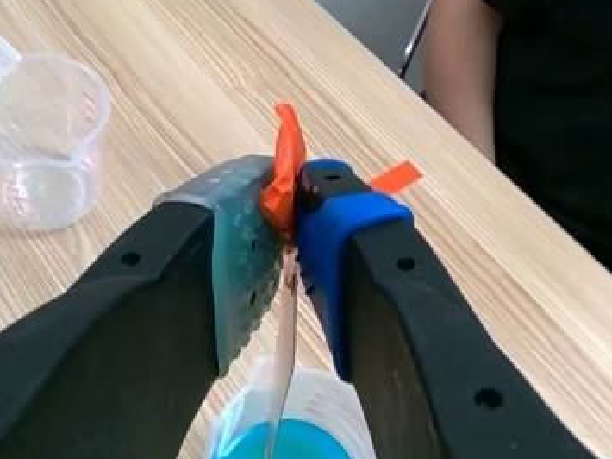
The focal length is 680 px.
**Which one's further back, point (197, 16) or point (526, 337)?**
point (197, 16)

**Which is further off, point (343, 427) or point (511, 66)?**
point (511, 66)

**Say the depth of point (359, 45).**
24.6 in

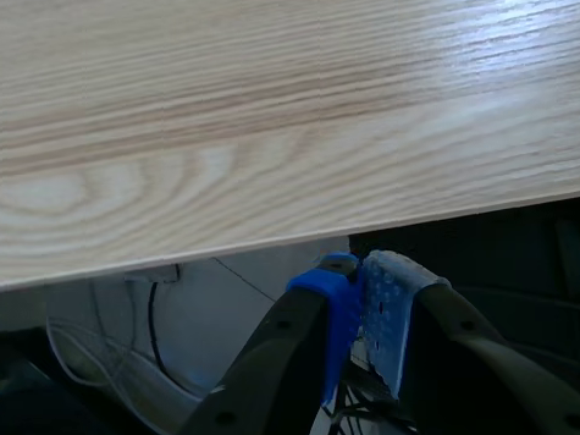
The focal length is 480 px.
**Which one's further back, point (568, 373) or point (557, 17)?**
point (568, 373)

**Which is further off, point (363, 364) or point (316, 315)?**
point (363, 364)

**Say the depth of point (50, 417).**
32.2 in

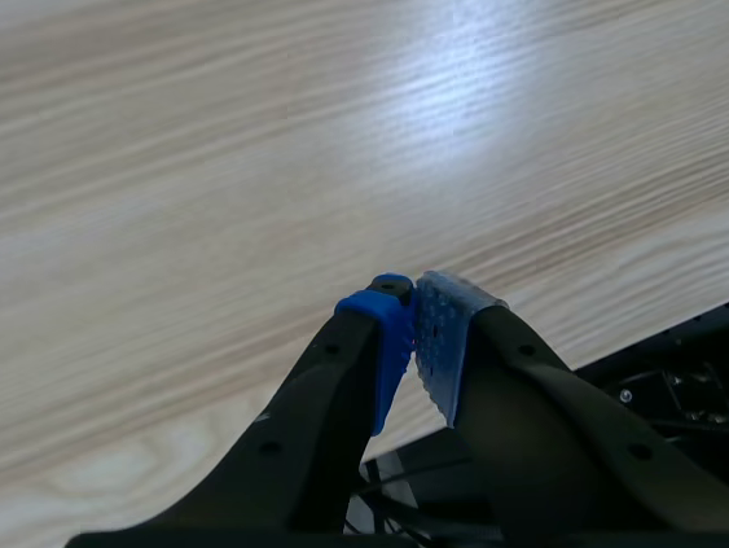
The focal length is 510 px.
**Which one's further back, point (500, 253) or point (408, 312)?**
point (500, 253)

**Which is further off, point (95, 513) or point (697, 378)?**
point (697, 378)

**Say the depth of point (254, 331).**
7.2 in

